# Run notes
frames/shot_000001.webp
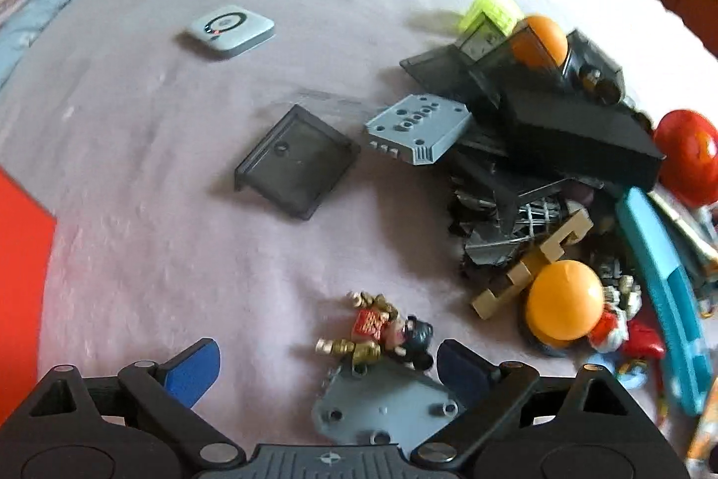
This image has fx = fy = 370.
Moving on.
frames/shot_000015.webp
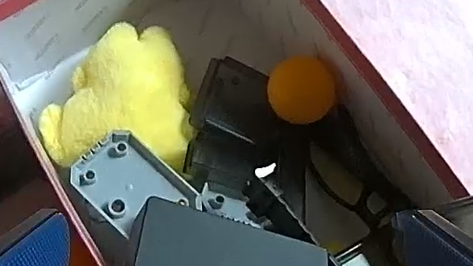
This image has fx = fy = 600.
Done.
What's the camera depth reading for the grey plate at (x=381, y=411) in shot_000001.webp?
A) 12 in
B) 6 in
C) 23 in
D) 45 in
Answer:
B)
